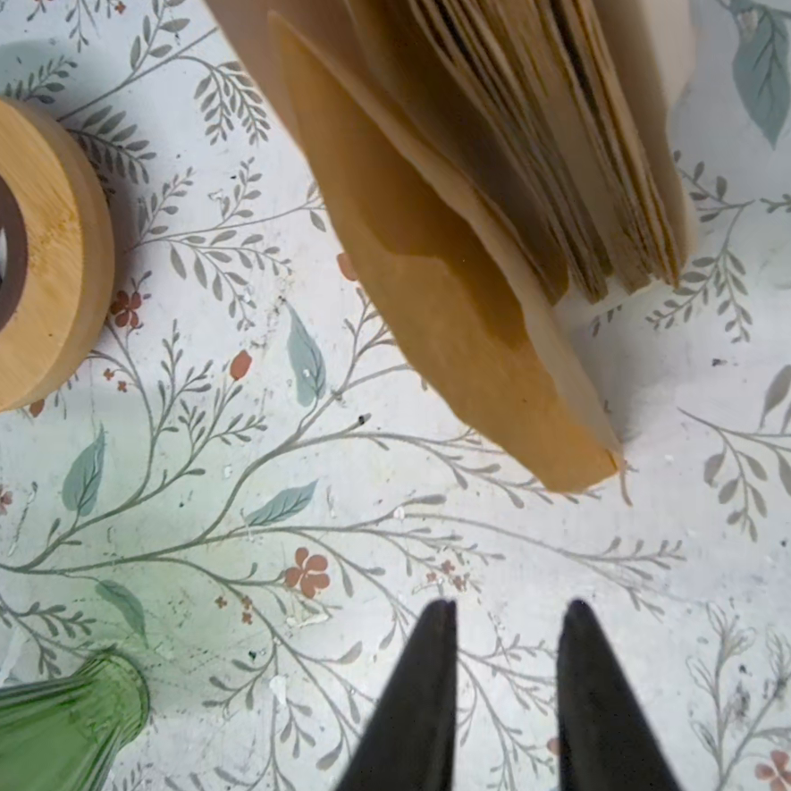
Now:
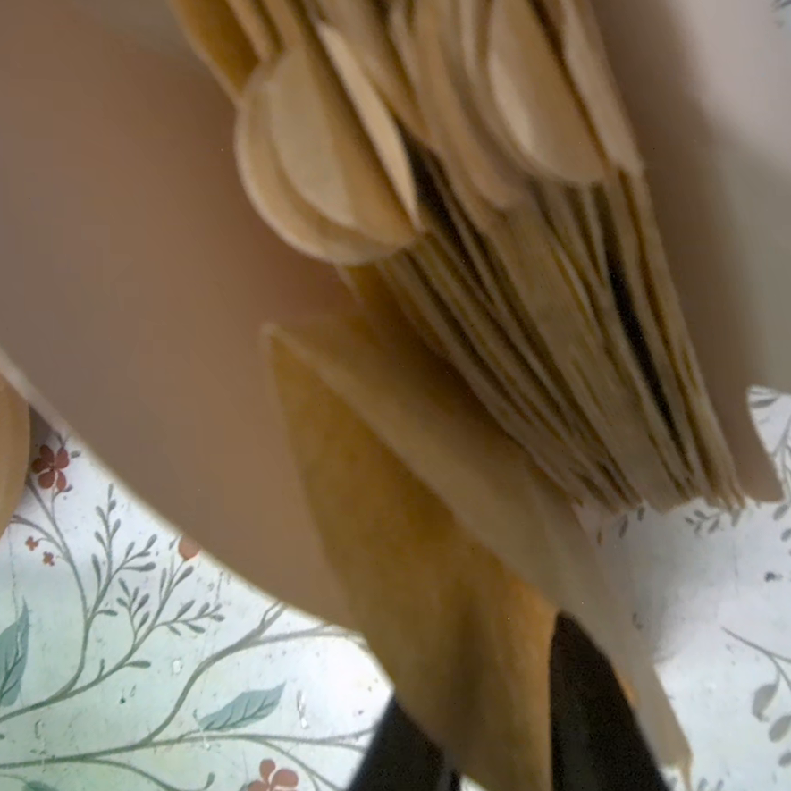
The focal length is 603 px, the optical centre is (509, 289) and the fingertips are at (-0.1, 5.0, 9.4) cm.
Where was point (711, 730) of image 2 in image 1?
[670, 497]
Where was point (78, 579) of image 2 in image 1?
[146, 402]
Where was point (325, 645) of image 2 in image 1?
[351, 446]
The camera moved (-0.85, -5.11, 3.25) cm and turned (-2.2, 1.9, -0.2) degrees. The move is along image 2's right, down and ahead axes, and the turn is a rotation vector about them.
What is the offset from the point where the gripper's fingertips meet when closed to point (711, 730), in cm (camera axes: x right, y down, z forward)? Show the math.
In image 1: (670, 497)
Lens distortion: small
Without the rotation = (670, 497) rotated by (2.2, -1.9, 0.2) degrees = (646, 470)
Shift in y = 470 - 730 = -260 px
Pixels from centre = 470 - 289 = 181 px
Depth = (focal length * move down - pixels from centre * move ahead) / shift = (603 * (-5.11) - 181 * 3.25) / (-260) = (-3081.33 - 588.25) / (-260) = -3669.58 / (-260) = 14.1 cm
Right of the camera ~ 4.8 cm
Down from the camera ~ 9.7 cm
From the fingertips = (right, down, depth) - fingertips = (4.8, 9.7, 14.1) - (-0.1, 5.0, 9.4) = (4.9, 4.7, 4.7) cm
Would closing now pinch that exact spot? no
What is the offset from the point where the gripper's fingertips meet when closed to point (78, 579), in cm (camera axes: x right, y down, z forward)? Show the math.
In image 1: (146, 402)
Lens distortion: small
Without the rotation = (146, 402) rotated by (2.2, -1.9, 0.2) degrees = (120, 379)
Shift in y = 379 - 579 = -200 px
Pixels from centre = 379 - 289 = 90 px
Depth = (focal length * move down - pixels from centre * move ahead) / shift = (603 * (-5.11) - 90 * 3.25) / (-200) = (-3081.33 - 292.5) / (-200) = -3373.83 / (-200) = 16.9 cm
Right of the camera ~ -12.1 cm
Down from the camera ~ 7.6 cm
From the fingertips = (right, down, depth) - fingertips = (-12.1, 7.6, 16.9) - (-0.1, 5.0, 9.4) = (-12.0, 2.6, 7.5) cm
Would closing now pinch that exact spot? no
